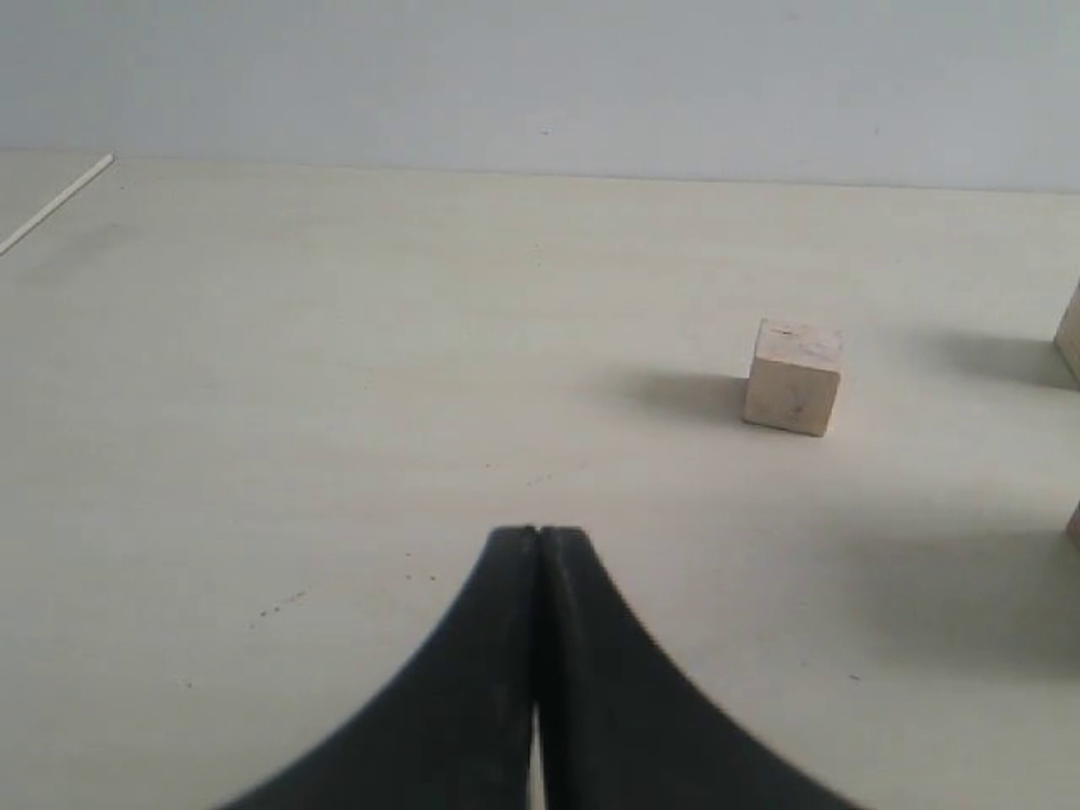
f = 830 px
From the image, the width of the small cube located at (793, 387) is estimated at 3.9 centimetres.
